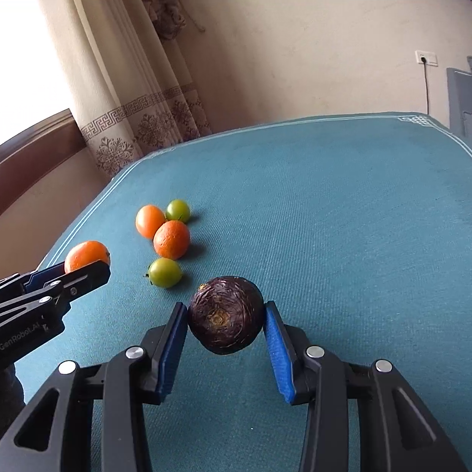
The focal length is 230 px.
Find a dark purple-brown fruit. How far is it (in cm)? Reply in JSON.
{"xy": [226, 315], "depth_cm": 10.8}
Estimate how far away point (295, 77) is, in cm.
106.1
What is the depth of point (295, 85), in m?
1.095
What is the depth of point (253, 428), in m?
0.109
